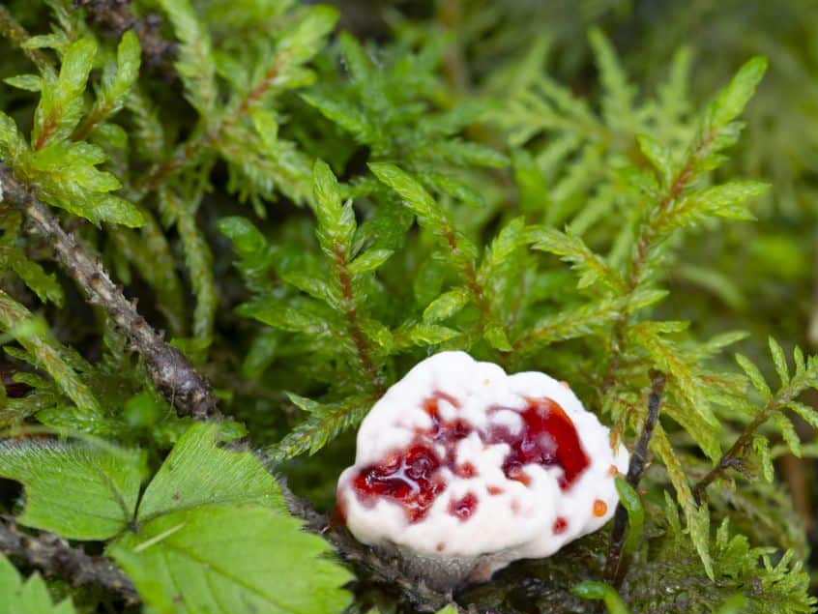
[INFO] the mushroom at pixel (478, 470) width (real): 0.03m
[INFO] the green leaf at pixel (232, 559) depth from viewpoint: 0.13m
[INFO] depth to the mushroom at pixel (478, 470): 0.13m
